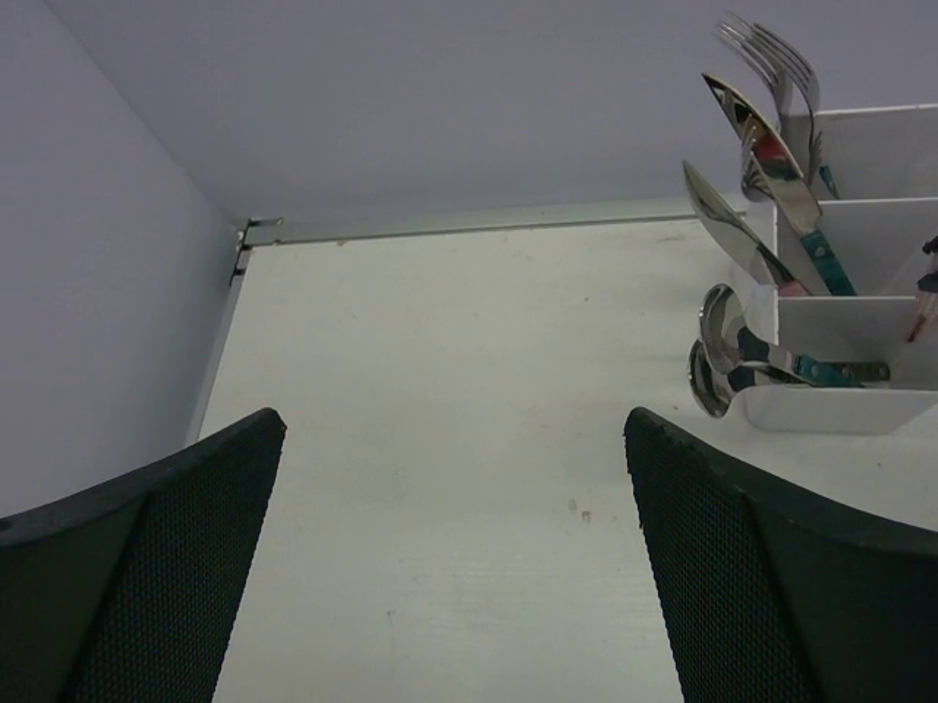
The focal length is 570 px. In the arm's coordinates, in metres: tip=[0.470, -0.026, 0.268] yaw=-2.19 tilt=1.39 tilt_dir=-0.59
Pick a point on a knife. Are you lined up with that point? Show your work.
Knife: pixel (773, 160)
Where the gripper would land if it went straight down: (536, 597)
Offset right in the image ~ 0.153 m
Offset up in the image ~ 0.192 m
Image right, in the arm's axes = (cos(yaw), sin(yaw)) = (cos(-2.19), sin(-2.19)) = (-0.580, -0.814)
Image up, in the arm's axes = (-sin(yaw), cos(yaw)) = (0.814, -0.580)
Move = offset right * image right + offset up * image up = 0.153 * (-0.580, -0.814) + 0.192 * (0.814, -0.580) = (0.068, -0.236) m
Goal = tip + move = (0.470, -0.026) + (0.068, -0.236) = (0.538, -0.262) m
Distance to move = sqrt(0.068**2 + (-0.236)**2) = 0.246 m
Lined up (within 0.02 m)? 0.246 >= 0.02, so no
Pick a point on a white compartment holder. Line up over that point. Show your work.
White compartment holder: pixel (877, 237)
Where the gripper would land if it went straight down: (536, 597)
Offset right in the image ~ 0.222 m
Offset up in the image ~ 0.175 m
Image right, in the arm's axes = (cos(yaw), sin(yaw)) = (cos(-2.19), sin(-2.19)) = (-0.580, -0.814)
Image up, in the arm's axes = (-sin(yaw), cos(yaw)) = (0.814, -0.580)
Move = offset right * image right + offset up * image up = 0.222 * (-0.580, -0.814) + 0.175 * (0.814, -0.580) = (0.014, -0.282) m
Goal = tip + move = (0.470, -0.026) + (0.014, -0.282) = (0.484, -0.308) m
Distance to move = sqrt(0.014**2 + (-0.282)**2) = 0.282 m
Lined up already (within 0.02 m)? 0.282 >= 0.02, so no
